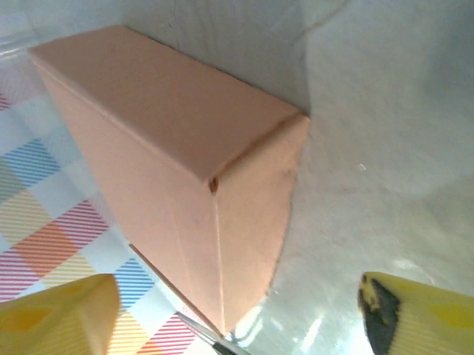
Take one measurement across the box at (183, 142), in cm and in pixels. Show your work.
Actual span: about 13.1 cm
Endpoints: (80, 34), (281, 246)
Span in pixels = sqrt((281 - 80)^2 + (246 - 34)^2) = 292 px
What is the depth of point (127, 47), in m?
0.116
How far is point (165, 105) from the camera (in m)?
0.092
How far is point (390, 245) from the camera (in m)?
0.096
